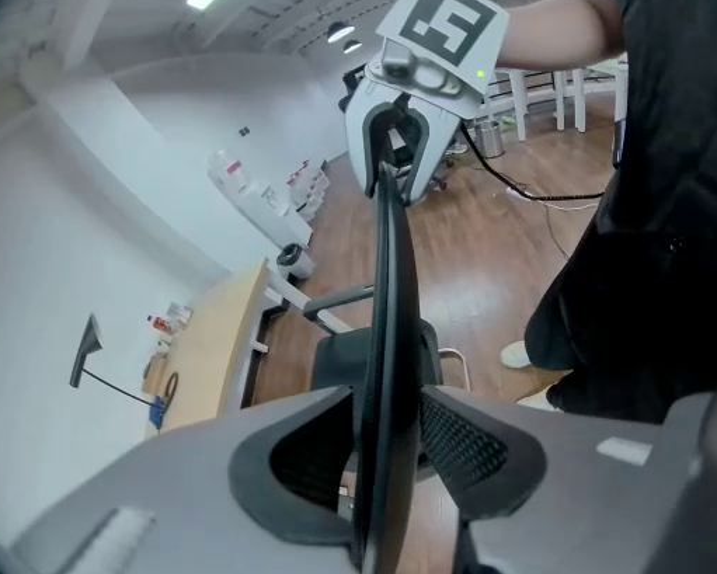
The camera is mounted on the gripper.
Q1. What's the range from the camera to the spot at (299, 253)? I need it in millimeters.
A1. around 1962 mm

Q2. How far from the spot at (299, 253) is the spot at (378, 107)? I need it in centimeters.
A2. around 191.7 cm

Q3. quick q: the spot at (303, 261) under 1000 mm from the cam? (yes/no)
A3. no

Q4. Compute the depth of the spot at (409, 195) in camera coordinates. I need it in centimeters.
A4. around 18.2 cm

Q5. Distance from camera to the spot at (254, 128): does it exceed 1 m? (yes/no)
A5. yes

